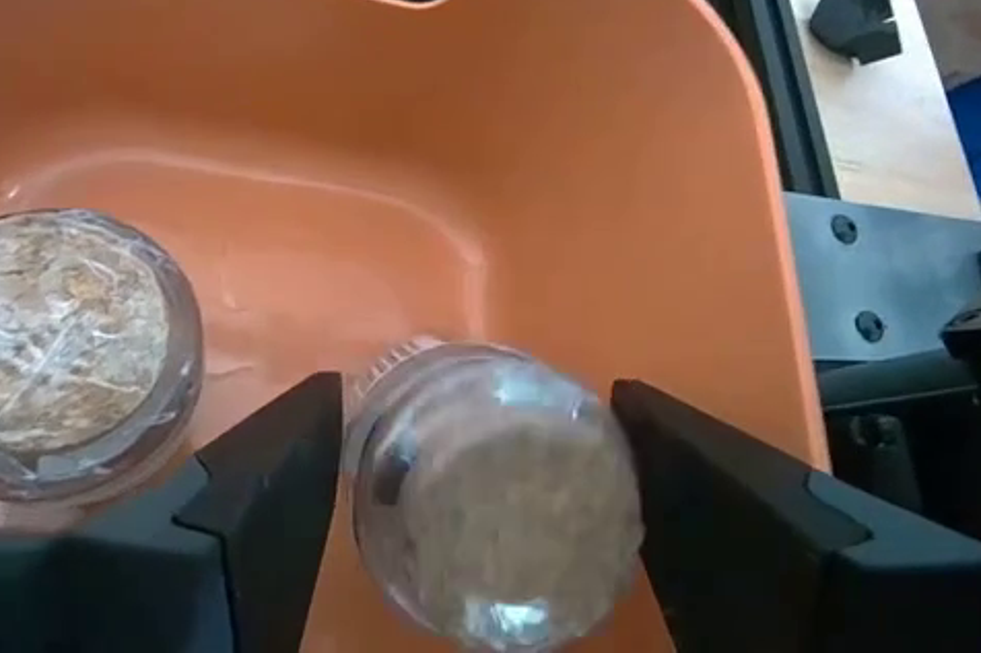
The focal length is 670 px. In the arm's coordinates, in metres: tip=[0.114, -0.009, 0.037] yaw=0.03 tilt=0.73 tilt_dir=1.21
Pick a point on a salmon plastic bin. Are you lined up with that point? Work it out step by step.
Salmon plastic bin: at (623, 139)
Where the gripper would land, going straight down: (485, 397)
Error right in the image ≈ 0.029 m
Error up in the image ≈ 0.051 m
Image right, in the arm's axes = (cos(yaw), sin(yaw)) = (cos(0.03), sin(0.03)) = (1.000, 0.030)
Image up, in the arm's axes = (-sin(yaw), cos(yaw)) = (-0.030, 1.000)
Move = error right · image right + error up · image up = 0.029 · (1.000, 0.030) + 0.051 · (-0.030, 1.000) = (0.027, 0.052) m
Goal = tip + move = (0.114, -0.009) + (0.027, 0.052) = (0.141, 0.043) m
Distance to move = √(0.027² + 0.052²) = 0.059 m
Lined up (within 0.02 m)? 0.059 ≥ 0.02, so no
